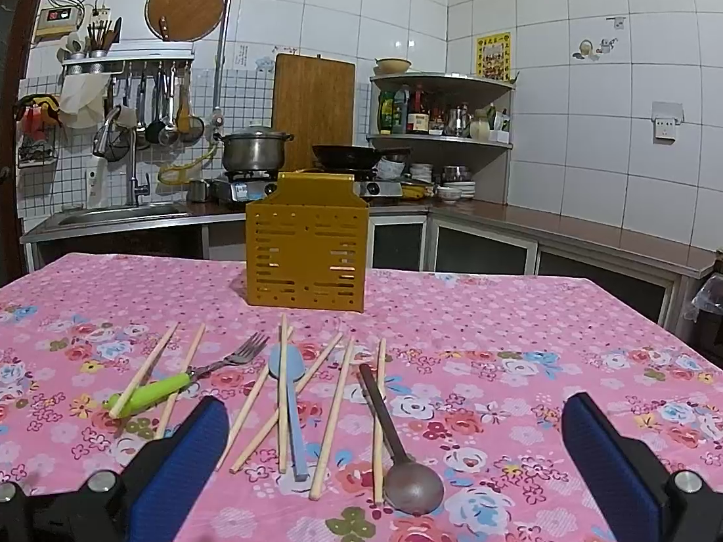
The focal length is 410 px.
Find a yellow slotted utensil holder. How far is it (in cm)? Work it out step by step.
Location: (306, 248)
Edge pixels: (245, 238), (367, 244)
Apparent span = √((367 - 245)² + (244 - 238)²) = 122 px
Actual span ≈ 15.2 cm
Depth = focal length × actual span / apparent span = 410 × 15.2 / 122 = 51.1 cm
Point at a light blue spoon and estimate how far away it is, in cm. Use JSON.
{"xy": [290, 392], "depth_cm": 30.6}
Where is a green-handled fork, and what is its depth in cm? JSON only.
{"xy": [182, 380], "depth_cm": 29.4}
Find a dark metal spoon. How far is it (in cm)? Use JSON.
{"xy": [414, 489], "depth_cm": 21.9}
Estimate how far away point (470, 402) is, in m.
0.324
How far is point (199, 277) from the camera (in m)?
0.580
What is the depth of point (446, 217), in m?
1.588
